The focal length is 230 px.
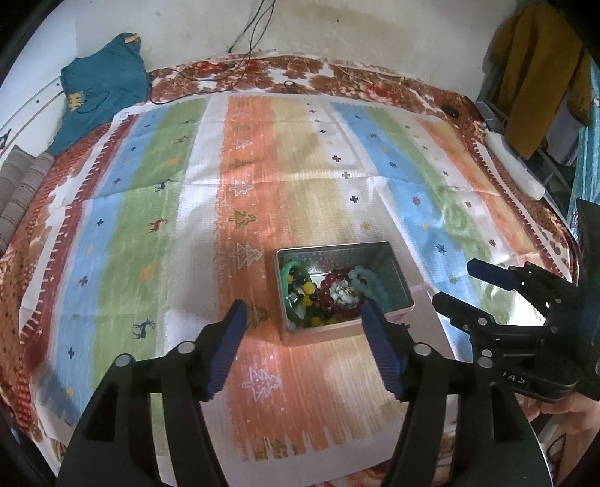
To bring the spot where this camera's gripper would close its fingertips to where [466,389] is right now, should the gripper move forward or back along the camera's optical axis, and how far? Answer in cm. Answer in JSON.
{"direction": "back", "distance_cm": 7.5}

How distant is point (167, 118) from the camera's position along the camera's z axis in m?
0.470

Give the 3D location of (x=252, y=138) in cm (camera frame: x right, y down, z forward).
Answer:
(-11.2, -23.5, 44.9)

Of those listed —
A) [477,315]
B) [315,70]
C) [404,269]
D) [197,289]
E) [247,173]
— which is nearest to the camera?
[477,315]

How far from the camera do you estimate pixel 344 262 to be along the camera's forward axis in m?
0.288

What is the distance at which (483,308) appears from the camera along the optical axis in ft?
1.008

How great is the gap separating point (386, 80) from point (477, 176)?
56.5 centimetres

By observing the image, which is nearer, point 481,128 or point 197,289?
point 197,289

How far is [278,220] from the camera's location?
1.137 feet

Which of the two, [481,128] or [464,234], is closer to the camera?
[464,234]

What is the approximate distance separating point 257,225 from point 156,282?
166mm

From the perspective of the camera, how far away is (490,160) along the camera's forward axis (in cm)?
65.2

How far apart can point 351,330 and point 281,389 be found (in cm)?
9.9

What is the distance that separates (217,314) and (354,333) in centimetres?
16.0

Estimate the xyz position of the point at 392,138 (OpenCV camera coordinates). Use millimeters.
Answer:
(244, -301, 555)

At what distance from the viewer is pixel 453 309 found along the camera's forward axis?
0.444 feet

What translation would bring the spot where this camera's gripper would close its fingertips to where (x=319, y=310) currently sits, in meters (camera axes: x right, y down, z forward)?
(0.019, 0.041, 0.137)

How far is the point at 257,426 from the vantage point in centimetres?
18.1

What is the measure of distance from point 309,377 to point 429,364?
191 mm

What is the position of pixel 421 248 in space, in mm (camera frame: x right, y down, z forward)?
(200, 2, 357)

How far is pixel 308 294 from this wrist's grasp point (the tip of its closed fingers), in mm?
137

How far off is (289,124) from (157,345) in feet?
1.713

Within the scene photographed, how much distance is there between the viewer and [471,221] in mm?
427

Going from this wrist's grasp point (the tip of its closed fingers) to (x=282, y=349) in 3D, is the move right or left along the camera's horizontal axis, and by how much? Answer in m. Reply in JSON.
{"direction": "left", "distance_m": 0.024}

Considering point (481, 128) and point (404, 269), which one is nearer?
point (404, 269)

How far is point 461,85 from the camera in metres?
0.806

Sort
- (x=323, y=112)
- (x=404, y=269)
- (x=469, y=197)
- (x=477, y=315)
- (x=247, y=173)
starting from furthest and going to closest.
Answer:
1. (x=323, y=112)
2. (x=469, y=197)
3. (x=247, y=173)
4. (x=404, y=269)
5. (x=477, y=315)
